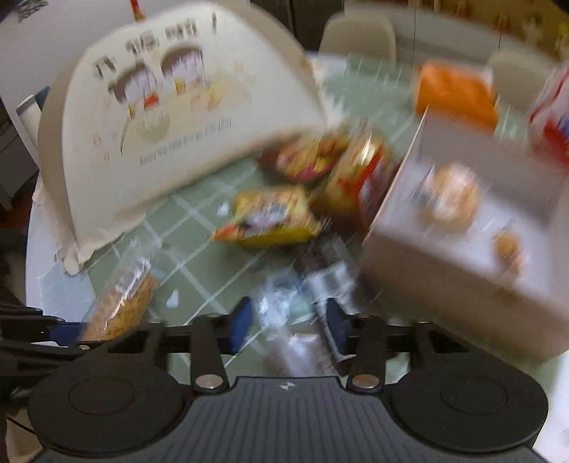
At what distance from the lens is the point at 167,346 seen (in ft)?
0.253

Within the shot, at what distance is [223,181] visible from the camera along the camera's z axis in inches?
11.67

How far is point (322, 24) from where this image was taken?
1169 millimetres

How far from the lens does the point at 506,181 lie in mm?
232

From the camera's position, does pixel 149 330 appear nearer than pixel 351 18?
Yes

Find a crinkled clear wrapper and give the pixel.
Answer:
(281,310)

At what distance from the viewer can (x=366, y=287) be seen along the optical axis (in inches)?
7.59

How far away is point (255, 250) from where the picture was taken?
230 mm

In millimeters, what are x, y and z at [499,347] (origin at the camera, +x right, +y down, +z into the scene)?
(169, 85, 148)

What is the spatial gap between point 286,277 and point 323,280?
31 mm

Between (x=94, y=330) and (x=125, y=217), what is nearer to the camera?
(x=94, y=330)

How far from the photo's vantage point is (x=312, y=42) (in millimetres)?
1307

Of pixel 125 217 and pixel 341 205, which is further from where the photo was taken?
pixel 125 217

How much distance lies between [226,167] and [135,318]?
0.206m

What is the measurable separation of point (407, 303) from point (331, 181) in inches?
4.49

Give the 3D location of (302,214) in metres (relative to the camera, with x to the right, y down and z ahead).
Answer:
(0.011, -0.020, 0.205)

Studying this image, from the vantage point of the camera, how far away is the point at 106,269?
0.236 m

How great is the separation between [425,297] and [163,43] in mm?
381
